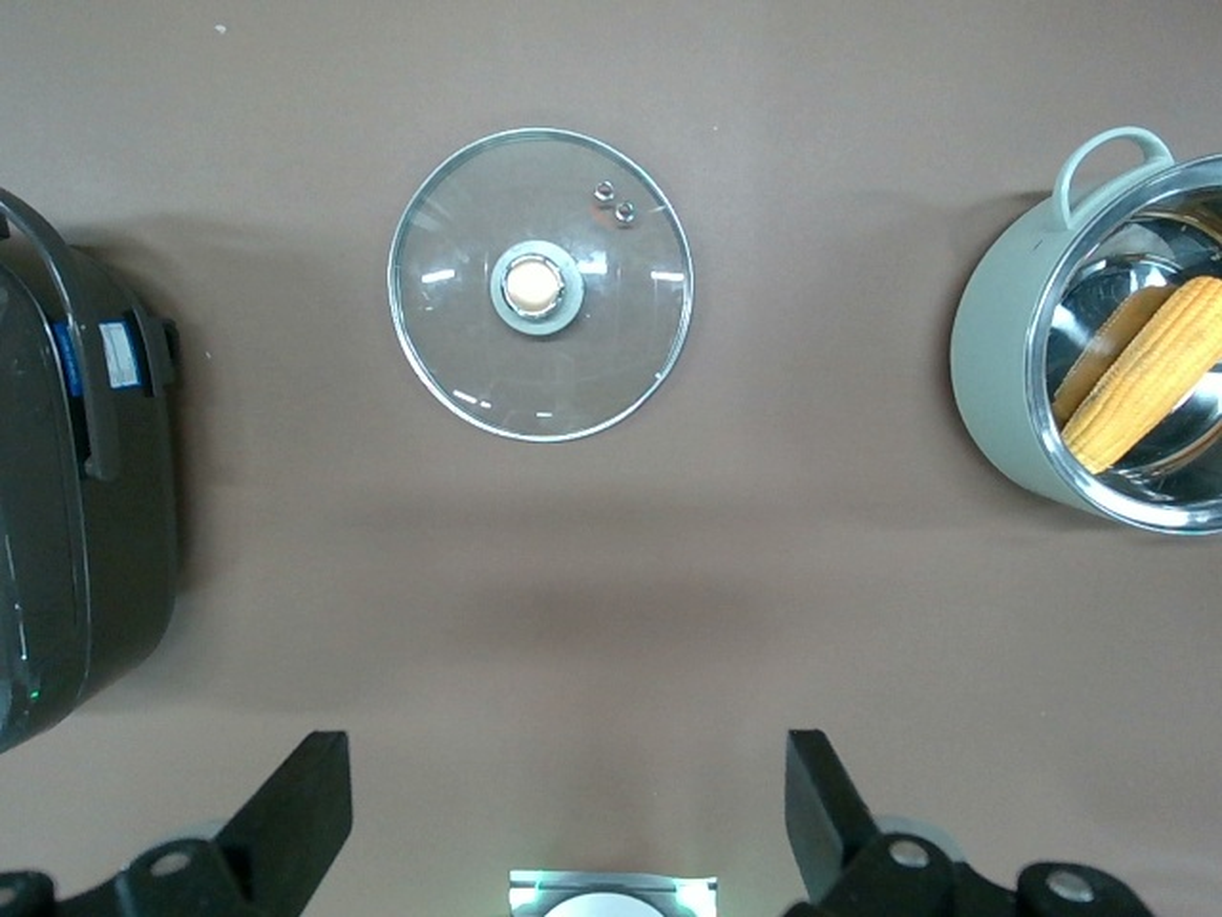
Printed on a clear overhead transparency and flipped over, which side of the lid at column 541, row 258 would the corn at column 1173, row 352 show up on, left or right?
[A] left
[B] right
A

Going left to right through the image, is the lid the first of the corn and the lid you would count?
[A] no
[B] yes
B

